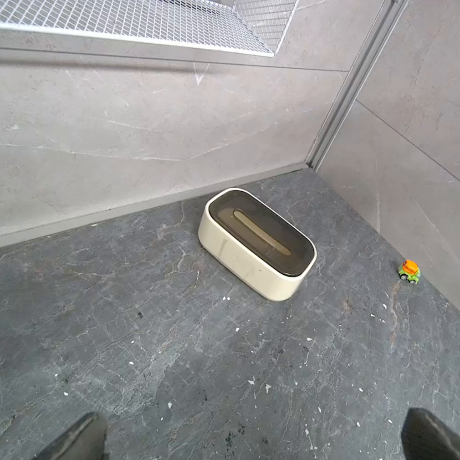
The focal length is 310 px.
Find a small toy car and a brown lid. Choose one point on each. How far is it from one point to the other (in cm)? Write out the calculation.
Small toy car: at (407, 270), depth ≈ 67.5 cm
Brown lid: at (249, 221), depth ≈ 52.9 cm
Difference in the image plane ≈ 35.5 cm
Depth difference = 67.5 − 52.9 = 14.6 cm
Total distance = √(difference in the image plane² + depth difference²) = √(35.5² + 14.6²) = 38.4 cm
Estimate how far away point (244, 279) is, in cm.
50.8
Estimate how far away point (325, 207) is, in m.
0.760
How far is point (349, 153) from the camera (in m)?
0.837
